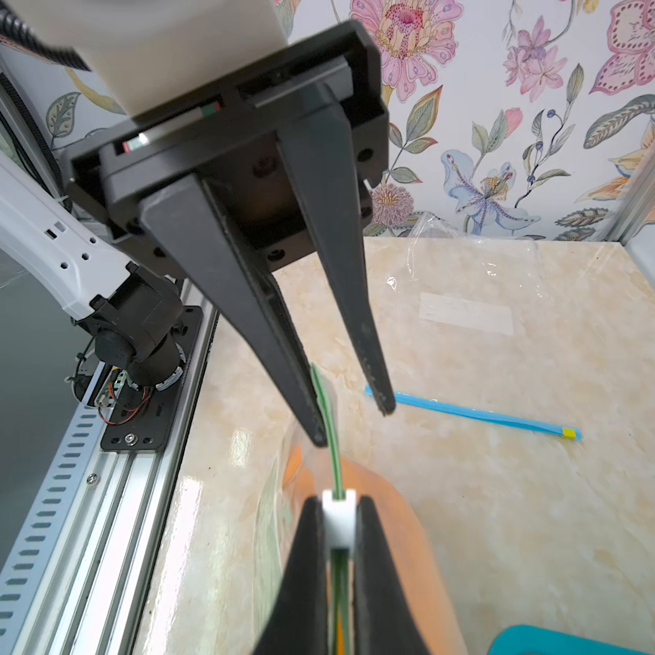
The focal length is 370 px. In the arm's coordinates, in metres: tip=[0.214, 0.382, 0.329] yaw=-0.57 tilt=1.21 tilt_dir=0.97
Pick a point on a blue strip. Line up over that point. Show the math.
Blue strip: pixel (473, 415)
Going straight down, the gripper lands at: (326, 629)
Offset right in the image ≈ 0.171 m
Offset up in the image ≈ 0.194 m
Image right, in the arm's axes = (cos(yaw), sin(yaw)) = (cos(-0.57), sin(-0.57)) = (0.842, -0.540)
Image up, in the arm's axes = (-sin(yaw), cos(yaw)) = (0.540, 0.842)
Move = offset right × image right + offset up × image up = 0.171 × (0.842, -0.540) + 0.194 × (0.540, 0.842) = (0.249, 0.071) m
New position = tip + move = (0.214, 0.382) + (0.249, 0.071) = (0.463, 0.453) m
Length of the move = √(0.249² + 0.071²) = 0.259 m
Lined up already (within 0.02 m)? 0.259 ≥ 0.02, so no
